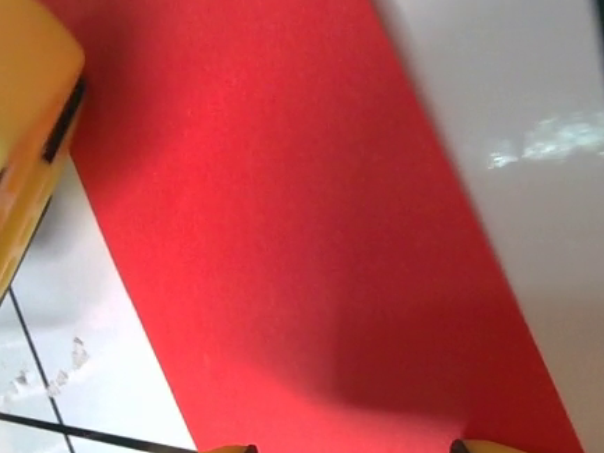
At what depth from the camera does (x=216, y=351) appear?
0.128 meters

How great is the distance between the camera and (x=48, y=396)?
8.04 inches

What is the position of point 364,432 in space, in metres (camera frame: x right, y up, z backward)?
(0.012, -0.040, -0.103)

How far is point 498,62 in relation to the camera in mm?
72

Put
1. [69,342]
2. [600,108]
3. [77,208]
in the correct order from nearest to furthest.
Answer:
[600,108] < [77,208] < [69,342]

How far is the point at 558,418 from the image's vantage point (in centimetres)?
7.7

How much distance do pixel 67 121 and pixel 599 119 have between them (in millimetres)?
114

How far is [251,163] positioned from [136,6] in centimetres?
4.1

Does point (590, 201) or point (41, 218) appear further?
point (41, 218)

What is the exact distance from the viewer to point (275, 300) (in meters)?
0.111

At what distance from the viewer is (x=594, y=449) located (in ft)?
0.245

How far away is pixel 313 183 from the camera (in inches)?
3.83

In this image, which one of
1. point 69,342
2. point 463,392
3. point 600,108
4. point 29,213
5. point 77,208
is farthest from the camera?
point 69,342

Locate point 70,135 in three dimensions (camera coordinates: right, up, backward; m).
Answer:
(-0.056, 0.022, -0.141)

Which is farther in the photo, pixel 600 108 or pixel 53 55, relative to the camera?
pixel 53 55

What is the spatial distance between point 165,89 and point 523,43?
73 mm

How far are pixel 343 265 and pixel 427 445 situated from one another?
35mm

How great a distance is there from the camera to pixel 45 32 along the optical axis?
0.107m

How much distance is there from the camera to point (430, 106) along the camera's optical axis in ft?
0.261

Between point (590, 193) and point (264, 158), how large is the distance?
0.057 meters

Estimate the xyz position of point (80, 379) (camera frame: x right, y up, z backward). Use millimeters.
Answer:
(-72, -50, -181)

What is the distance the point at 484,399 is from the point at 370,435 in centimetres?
2.7
